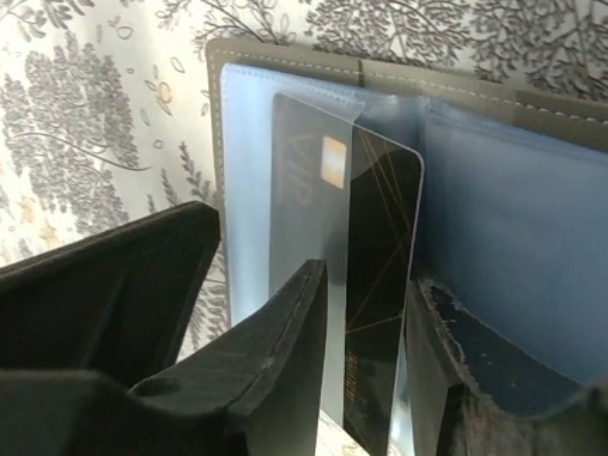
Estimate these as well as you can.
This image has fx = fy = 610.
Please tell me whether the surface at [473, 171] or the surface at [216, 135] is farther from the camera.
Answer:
the surface at [216, 135]
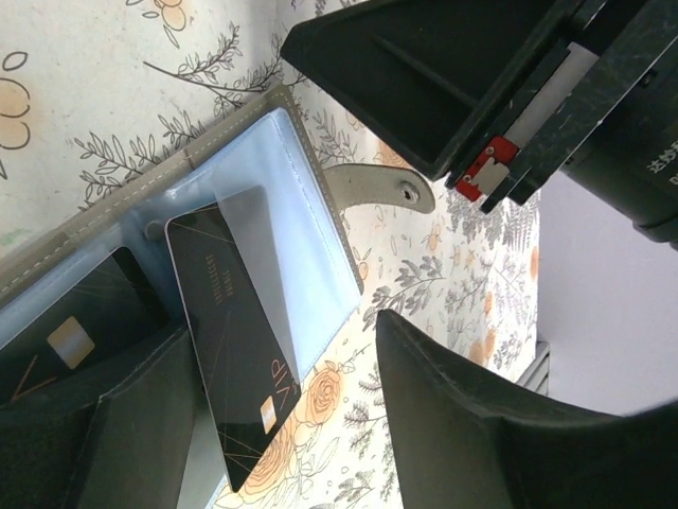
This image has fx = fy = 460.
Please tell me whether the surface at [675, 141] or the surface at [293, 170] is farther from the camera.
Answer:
the surface at [293, 170]
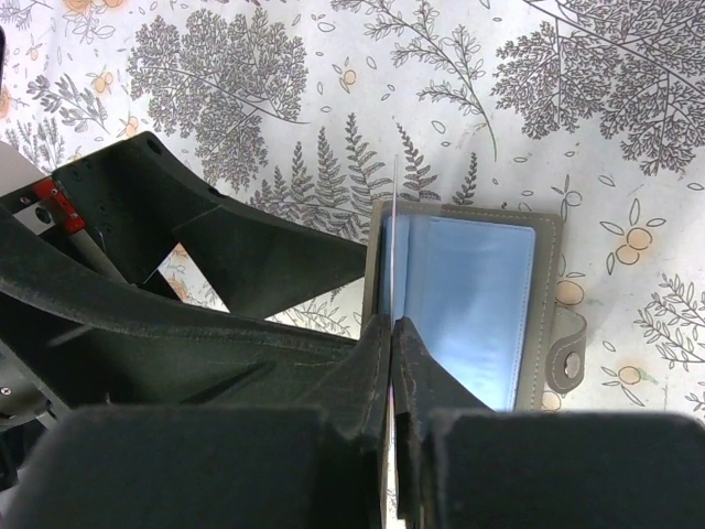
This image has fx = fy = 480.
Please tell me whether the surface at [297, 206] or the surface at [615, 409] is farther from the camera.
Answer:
the surface at [297, 206]
